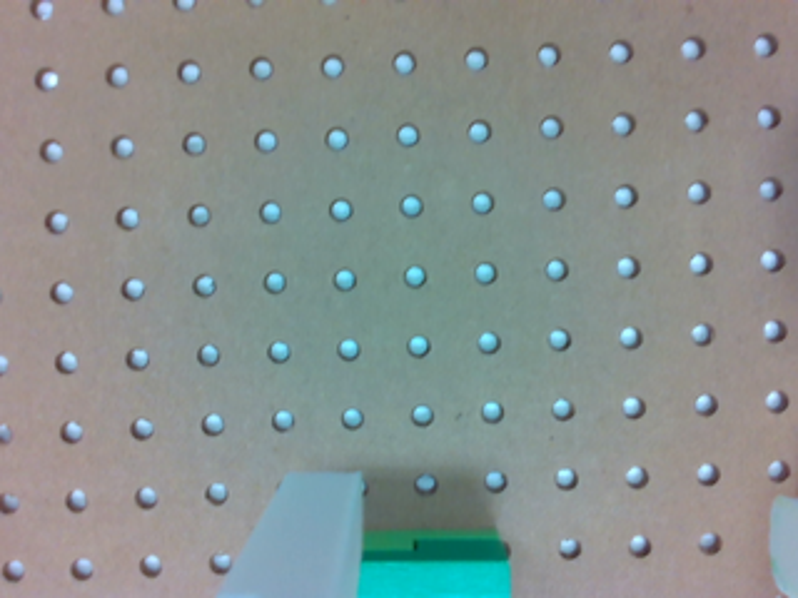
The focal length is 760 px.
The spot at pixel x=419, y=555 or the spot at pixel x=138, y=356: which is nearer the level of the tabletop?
The spot at pixel x=138, y=356
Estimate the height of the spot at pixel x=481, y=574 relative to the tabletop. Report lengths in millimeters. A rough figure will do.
Around 29 millimetres
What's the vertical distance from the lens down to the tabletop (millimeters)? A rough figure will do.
Around 265 millimetres
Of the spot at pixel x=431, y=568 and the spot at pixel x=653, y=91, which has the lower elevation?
The spot at pixel x=653, y=91
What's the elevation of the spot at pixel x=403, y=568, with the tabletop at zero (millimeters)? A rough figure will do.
Around 30 millimetres
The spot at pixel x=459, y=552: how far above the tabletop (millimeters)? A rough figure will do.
Around 22 millimetres
